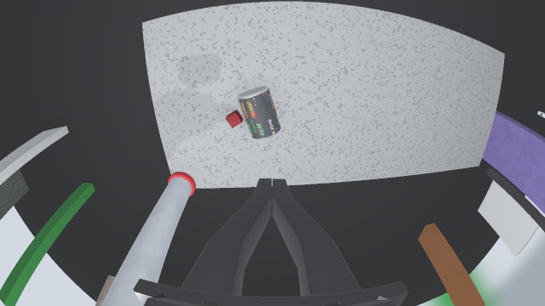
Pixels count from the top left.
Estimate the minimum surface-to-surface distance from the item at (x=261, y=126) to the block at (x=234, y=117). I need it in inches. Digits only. 0.5
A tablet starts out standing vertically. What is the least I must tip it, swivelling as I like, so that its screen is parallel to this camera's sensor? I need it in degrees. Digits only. 62
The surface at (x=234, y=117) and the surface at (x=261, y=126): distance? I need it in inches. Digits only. 3.1
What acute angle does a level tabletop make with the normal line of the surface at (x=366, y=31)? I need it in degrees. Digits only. 90
